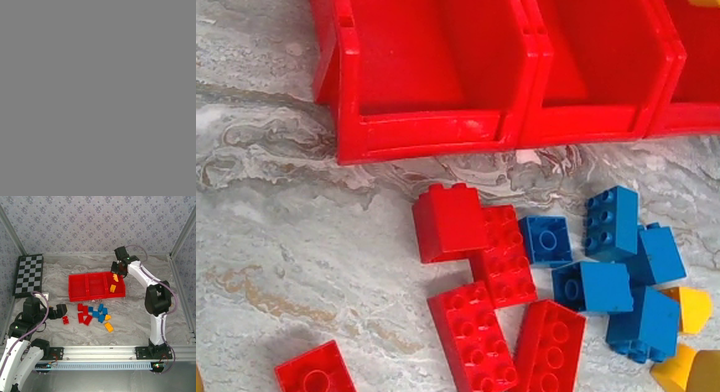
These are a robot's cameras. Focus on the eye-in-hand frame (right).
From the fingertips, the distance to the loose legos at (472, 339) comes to 192 mm.
